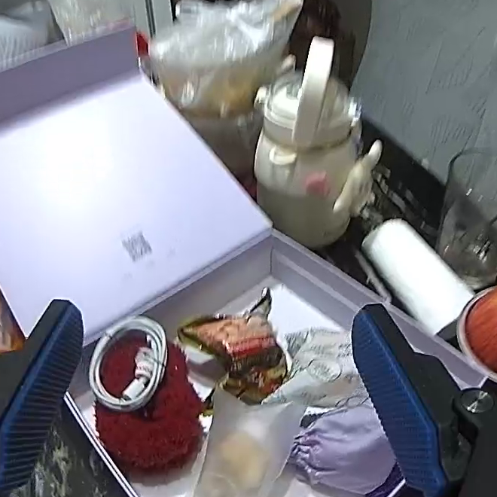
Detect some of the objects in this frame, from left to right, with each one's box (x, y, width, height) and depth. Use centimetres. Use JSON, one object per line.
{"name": "coiled white cable", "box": [89, 316, 79, 96], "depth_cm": 29.7}
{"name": "dark red fuzzy cloth", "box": [95, 335, 108, 137], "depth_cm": 25.8}
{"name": "white kettle", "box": [255, 38, 127, 209], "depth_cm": 38.6}

